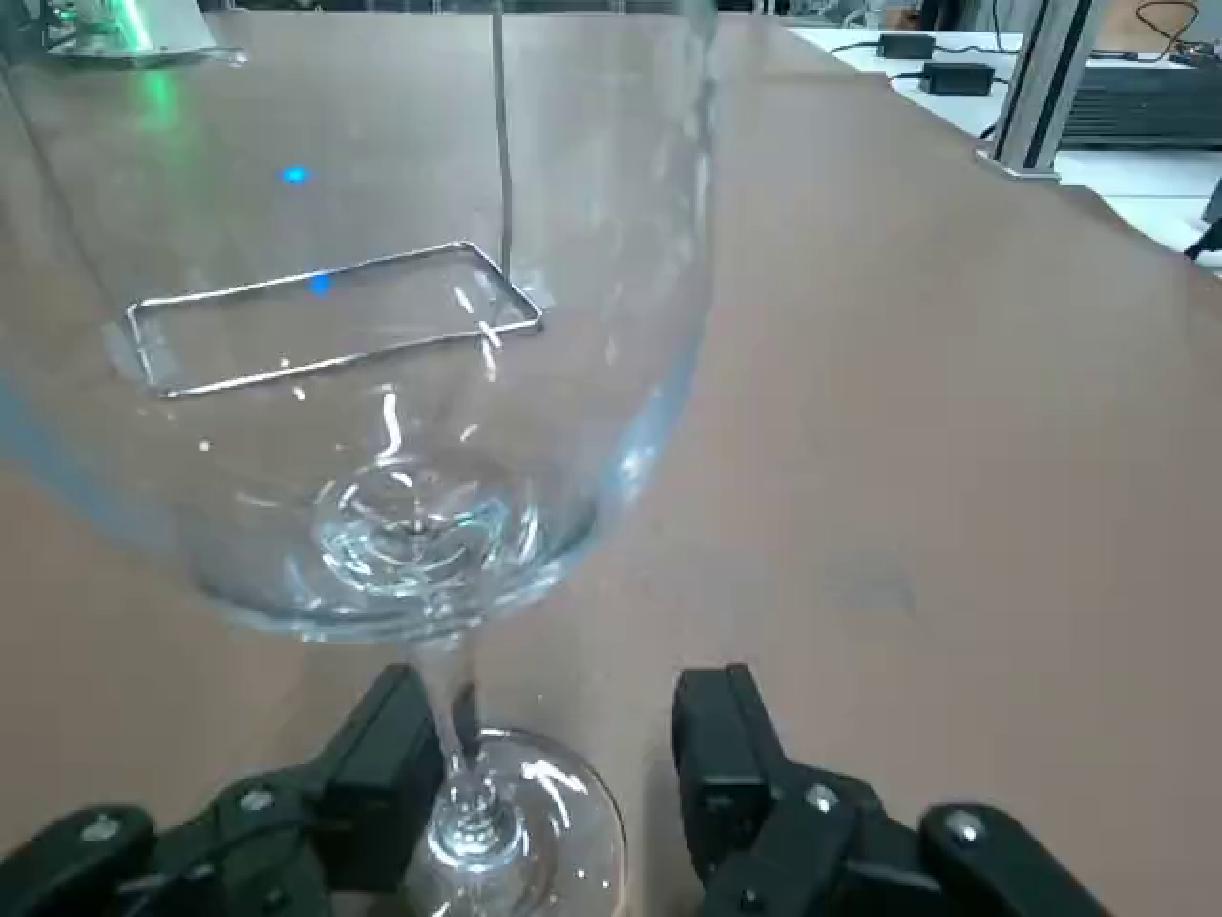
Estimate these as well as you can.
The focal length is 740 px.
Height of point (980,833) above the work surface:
79 mm.
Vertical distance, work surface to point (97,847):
80 mm.
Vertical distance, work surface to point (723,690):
55 mm.
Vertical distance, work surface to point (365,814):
64 mm.
